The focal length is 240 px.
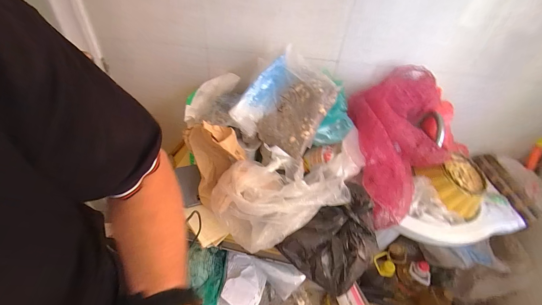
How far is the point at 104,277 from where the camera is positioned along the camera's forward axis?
431mm

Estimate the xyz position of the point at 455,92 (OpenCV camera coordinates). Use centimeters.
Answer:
(64.7, -21.2, 84.5)

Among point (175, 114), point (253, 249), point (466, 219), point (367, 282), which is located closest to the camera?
point (253, 249)

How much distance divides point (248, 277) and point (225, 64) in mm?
741

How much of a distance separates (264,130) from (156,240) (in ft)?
1.356

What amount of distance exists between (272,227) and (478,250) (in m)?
0.948

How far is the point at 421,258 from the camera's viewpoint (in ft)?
3.798

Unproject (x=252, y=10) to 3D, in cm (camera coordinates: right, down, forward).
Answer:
(-6.0, -45.8, 77.6)

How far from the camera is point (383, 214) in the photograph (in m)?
0.758

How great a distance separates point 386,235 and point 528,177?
560 millimetres

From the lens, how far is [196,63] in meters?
0.857

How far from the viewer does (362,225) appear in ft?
2.093

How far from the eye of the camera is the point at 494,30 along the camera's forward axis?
80.9 centimetres

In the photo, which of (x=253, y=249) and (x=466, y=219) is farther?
(x=466, y=219)

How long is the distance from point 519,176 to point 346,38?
0.840m

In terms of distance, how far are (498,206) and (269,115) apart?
0.894 m

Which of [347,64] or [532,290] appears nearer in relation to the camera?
[347,64]

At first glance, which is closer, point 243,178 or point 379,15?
point 243,178

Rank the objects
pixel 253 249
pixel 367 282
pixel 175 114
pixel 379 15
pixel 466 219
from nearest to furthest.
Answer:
pixel 253 249
pixel 379 15
pixel 466 219
pixel 175 114
pixel 367 282

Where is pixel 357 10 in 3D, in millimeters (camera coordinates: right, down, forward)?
(256, -420, 712)

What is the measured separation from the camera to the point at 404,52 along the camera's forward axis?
757 mm

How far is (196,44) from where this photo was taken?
0.815 meters

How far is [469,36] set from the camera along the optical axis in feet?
2.491
